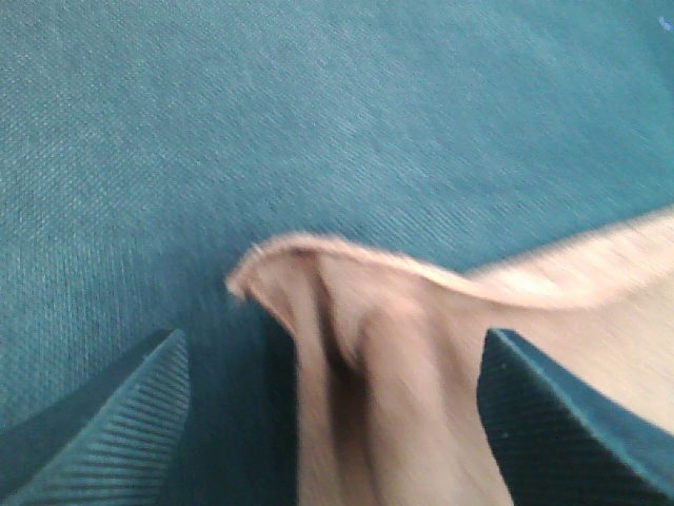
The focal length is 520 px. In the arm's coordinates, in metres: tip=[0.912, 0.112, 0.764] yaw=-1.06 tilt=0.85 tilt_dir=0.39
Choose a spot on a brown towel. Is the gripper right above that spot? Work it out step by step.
Brown towel: at (387, 327)
Going straight down, the gripper lands at: (318, 389)
Gap right in the image ≈ 0.019 m
Gap up in the image ≈ 0.017 m
Image right, in the arm's axes = (cos(yaw), sin(yaw)) = (cos(-1.06), sin(-1.06)) = (0.489, -0.872)
Image up, in the arm's axes = (-sin(yaw), cos(yaw)) = (0.872, 0.489)
Move = gap right × image right + gap up × image up = 0.019 × (0.489, -0.872) + 0.017 × (0.872, 0.489) = (0.024, -0.008) m
Target = tip + move = (0.912, 0.112) + (0.024, -0.008) = (0.936, 0.104) m
Distance to move = √(0.024² + (-0.008)²) = 0.025 m
Lined up (within 0.02 m)? 0.025 ≥ 0.02, so no
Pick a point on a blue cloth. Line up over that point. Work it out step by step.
Blue cloth: at (457, 134)
Going straight down, the gripper lands at: (318, 389)
Gap right in the image ≈ 0.053 m
Gap up in the image ≈ 0.098 m
Image right, in the arm's axes = (cos(yaw), sin(yaw)) = (cos(-1.06), sin(-1.06)) = (0.489, -0.872)
Image up, in the arm's axes = (-sin(yaw), cos(yaw)) = (0.872, 0.489)
Move = gap right × image right + gap up × image up = 0.053 × (0.489, -0.872) + 0.098 × (0.872, 0.489) = (0.111, 0.002) m
Target = tip + move = (0.912, 0.112) + (0.111, 0.002) = (1.023, 0.114) m
Distance to move = √(0.111² + 0.002²) = 0.111 m
Lined up to begin with (within 0.02 m)? 0.111 ≥ 0.02, so no
